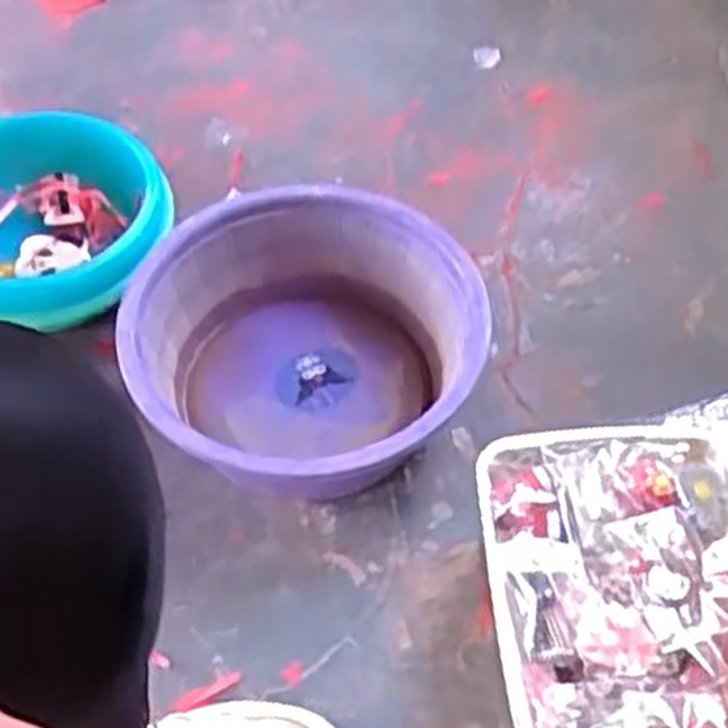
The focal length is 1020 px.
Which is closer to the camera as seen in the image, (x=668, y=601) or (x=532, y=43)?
(x=668, y=601)

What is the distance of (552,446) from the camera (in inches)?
29.83

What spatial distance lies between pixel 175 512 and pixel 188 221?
25.5 centimetres

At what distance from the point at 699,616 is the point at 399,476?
26.8 centimetres

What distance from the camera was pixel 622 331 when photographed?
949 mm

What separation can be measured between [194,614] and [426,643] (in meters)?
0.177

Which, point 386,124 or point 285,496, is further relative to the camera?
point 386,124

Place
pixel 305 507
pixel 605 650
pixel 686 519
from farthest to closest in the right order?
1. pixel 305 507
2. pixel 686 519
3. pixel 605 650

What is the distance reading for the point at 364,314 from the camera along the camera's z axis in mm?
945

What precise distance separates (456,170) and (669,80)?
285mm

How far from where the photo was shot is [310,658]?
76.8cm

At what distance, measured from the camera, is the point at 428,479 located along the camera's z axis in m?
0.861

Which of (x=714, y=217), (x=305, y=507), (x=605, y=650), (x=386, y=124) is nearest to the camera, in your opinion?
(x=605, y=650)

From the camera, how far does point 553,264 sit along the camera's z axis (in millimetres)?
1003

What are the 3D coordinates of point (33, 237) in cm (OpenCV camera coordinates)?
(-31.8, -12.2, 96.3)

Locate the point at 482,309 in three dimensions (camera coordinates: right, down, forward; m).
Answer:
(0.094, -0.044, 0.818)

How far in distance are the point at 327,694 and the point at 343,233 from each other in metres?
0.396

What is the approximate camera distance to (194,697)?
74.6 cm

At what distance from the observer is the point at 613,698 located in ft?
2.134

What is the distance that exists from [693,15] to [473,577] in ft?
2.508

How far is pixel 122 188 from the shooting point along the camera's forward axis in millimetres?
970

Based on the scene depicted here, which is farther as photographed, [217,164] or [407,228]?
[217,164]

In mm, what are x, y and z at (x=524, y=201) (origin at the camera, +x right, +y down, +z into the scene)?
(165, -167, 1061)
